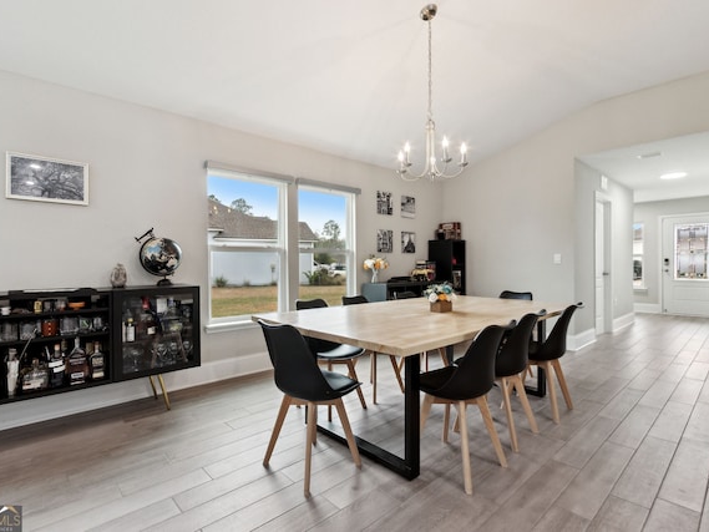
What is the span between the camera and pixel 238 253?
12.6ft

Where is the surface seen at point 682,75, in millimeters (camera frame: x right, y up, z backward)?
(3346, 1952, -3918)

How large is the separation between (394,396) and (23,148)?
3.40m

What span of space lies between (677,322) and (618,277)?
5.25ft

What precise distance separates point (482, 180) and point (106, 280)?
16.5ft

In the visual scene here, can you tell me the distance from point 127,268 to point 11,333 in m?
0.86

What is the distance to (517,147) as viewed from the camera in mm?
5302

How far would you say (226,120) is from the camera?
139 inches

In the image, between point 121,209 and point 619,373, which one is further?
point 619,373

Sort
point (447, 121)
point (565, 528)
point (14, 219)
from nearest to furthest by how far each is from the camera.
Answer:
point (565, 528)
point (14, 219)
point (447, 121)

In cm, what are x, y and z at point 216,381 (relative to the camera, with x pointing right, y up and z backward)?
(-134, -112, -353)

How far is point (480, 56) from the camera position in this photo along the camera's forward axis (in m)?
3.37

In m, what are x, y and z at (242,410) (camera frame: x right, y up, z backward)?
(-0.88, -1.13, -2.86)

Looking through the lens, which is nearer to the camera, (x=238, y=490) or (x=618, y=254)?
(x=238, y=490)

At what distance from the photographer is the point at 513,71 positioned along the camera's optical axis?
367 cm

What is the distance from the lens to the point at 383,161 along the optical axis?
501 cm

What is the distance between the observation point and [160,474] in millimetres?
1999

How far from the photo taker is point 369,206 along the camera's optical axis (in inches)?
198

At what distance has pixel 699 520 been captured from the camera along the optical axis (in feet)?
5.54

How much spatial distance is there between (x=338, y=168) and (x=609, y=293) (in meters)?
4.67

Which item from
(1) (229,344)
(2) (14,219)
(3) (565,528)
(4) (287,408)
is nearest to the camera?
(3) (565,528)

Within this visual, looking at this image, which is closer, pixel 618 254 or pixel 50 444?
pixel 50 444

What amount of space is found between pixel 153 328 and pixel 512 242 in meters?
4.68
